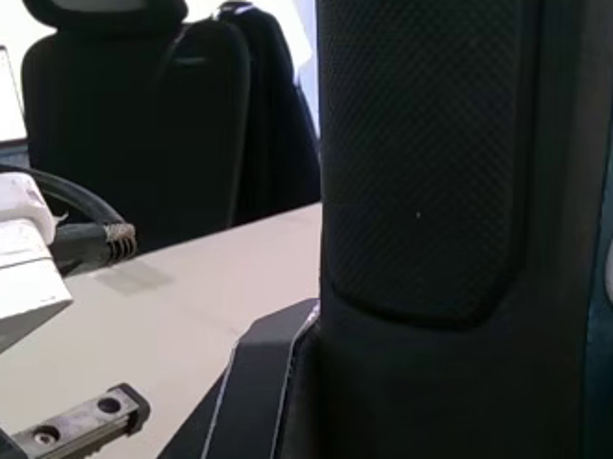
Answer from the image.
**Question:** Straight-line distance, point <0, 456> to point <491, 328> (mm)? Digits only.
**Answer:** 118

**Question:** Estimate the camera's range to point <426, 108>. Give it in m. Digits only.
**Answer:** 0.065

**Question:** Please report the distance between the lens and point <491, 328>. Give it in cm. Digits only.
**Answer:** 6.7

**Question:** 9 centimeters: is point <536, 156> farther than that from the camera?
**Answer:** nope

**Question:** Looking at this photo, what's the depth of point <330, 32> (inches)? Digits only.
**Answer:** 2.8

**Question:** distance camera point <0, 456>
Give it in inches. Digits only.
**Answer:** 5.8

